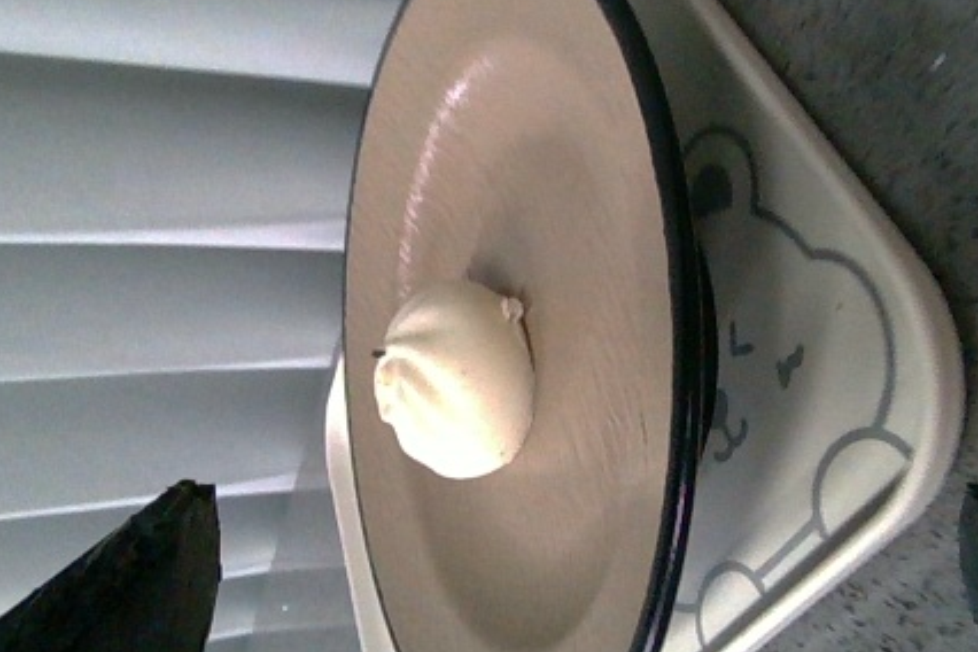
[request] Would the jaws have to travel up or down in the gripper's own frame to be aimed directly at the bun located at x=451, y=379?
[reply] In the gripper's frame, pointing straight at the bun located at x=451, y=379 requires the gripper to move down.
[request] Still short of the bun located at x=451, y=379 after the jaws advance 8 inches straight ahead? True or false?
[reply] false
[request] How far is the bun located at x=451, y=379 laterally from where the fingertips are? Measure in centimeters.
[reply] The left/right displacement of the bun located at x=451, y=379 relative to the tool tip is 1.9 centimeters to the left.
